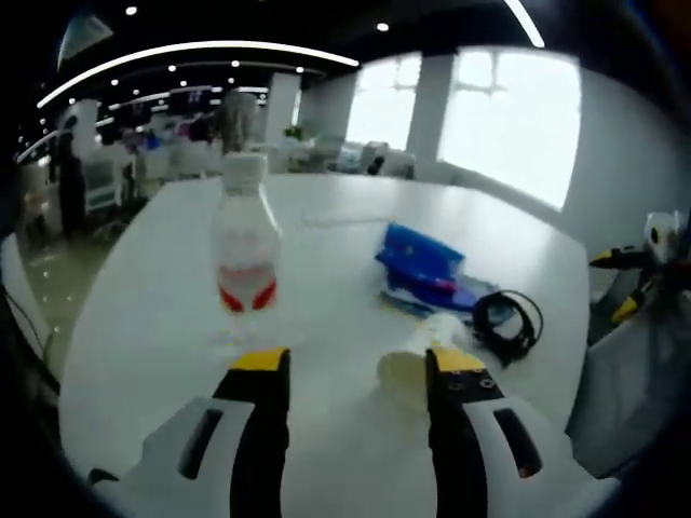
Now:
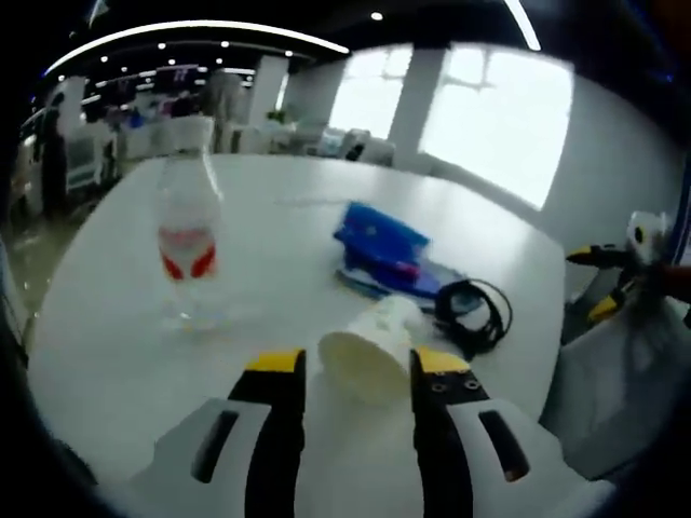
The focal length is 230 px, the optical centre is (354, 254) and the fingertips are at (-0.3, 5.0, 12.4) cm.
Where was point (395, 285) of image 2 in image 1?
[436, 301]
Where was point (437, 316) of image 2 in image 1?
[475, 328]
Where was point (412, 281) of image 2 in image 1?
[451, 296]
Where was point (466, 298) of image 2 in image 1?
[500, 309]
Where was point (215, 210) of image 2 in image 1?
[276, 247]
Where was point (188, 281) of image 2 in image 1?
[248, 313]
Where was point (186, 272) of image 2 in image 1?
[246, 305]
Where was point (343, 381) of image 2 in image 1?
[396, 395]
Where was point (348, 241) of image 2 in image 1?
[389, 262]
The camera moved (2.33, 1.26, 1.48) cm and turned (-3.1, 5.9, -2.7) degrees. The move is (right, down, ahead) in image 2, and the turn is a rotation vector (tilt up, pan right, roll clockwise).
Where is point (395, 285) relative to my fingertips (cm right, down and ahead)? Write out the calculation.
Match in image 1: (436, 301)
Lens distortion: too large to triangulate
Depth ≈ 29.6 cm
Right of the camera = (x - centre x) · depth / focal length = (395 - 354) · 29.6 / 230 = 5.3 cm
Down from the camera = (y - centre y) · depth / focal length = (285 - 254) · 29.6 / 230 = 4.0 cm
From the fingertips = (right, down, depth) - fingertips = (5.3, 4.0, 29.6) - (-0.3, 5.0, 12.4) = (5.6, -1.0, 17.2) cm
Between the fingers? no
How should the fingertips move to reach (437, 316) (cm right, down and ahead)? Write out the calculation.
Match in image 1: (475, 328)
Lens distortion: too large to triangulate
Depth ≈ 26.0 cm
Right of the camera ≈ 10.2 cm
Down from the camera ≈ 7.6 cm
From the fingertips = (right, down, depth) - fingertips = (10.2, 7.6, 26.0) - (-0.3, 5.0, 12.4) = (10.5, 2.6, 13.6) cm
Between the fingers? no
